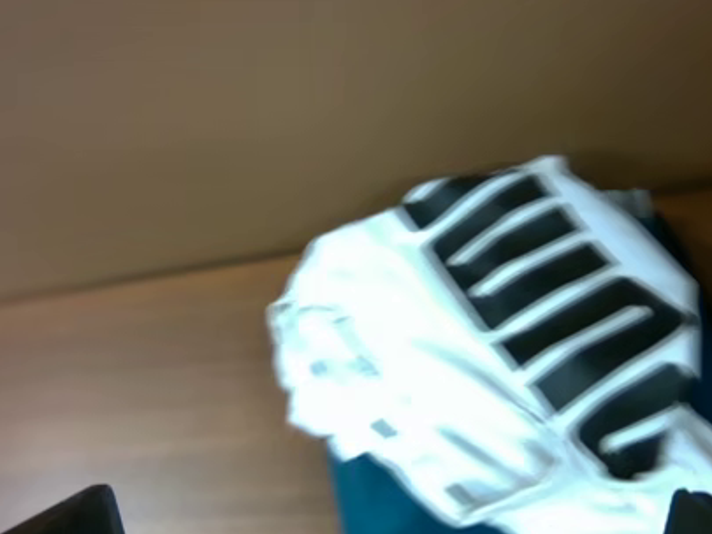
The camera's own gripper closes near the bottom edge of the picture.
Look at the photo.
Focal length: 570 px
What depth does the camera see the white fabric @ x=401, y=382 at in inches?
Its depth is about 13.0 inches.

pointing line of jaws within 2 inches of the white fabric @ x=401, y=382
No.

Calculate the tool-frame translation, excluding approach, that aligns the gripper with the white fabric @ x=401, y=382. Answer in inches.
It's 0.2 inches to the left and 4.1 inches down in the gripper's frame.

